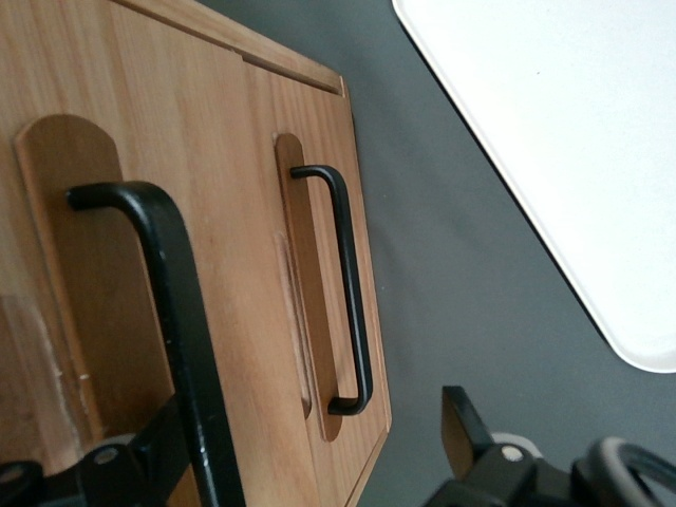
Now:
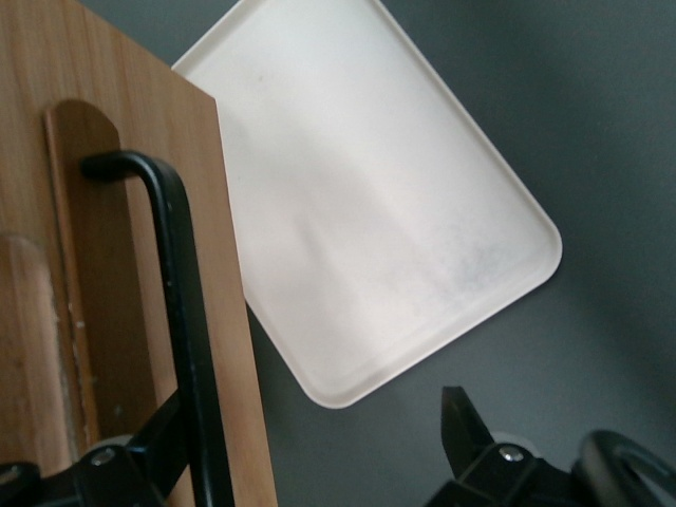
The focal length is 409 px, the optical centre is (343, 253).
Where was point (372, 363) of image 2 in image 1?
out of view
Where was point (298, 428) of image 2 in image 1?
[584, 387]
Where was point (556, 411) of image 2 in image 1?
out of view
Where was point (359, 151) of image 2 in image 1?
out of view
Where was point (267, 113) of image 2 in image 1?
out of view
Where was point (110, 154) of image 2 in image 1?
moved
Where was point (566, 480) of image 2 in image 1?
on the gripper
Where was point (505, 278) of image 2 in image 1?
out of view
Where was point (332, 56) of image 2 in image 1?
out of view
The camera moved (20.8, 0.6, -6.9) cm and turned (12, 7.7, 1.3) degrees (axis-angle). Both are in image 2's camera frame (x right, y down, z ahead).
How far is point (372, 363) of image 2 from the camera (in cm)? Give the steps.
Same point in image 1: out of view, so can't triangulate
Depth by eye: about 38.5 cm
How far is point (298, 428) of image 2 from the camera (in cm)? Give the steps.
Same point in image 1: (584, 387)
Lens distortion: small
Without the rotation = (584, 387) rotated by (-12, -7.7, -1.3) degrees = (537, 471)
Parallax in x = 537 - 298 = 239 px
Pixels from centre = 537 - 343 = 194 px
Depth = (focal length * move right - pixels from centre * move ahead) / parallax = (409 * 20.8 - 194 * (-6.9)) / 239 = (8507.2 - (-1338.6)) / 239 = 9845.8 / 239 = 41.2 cm
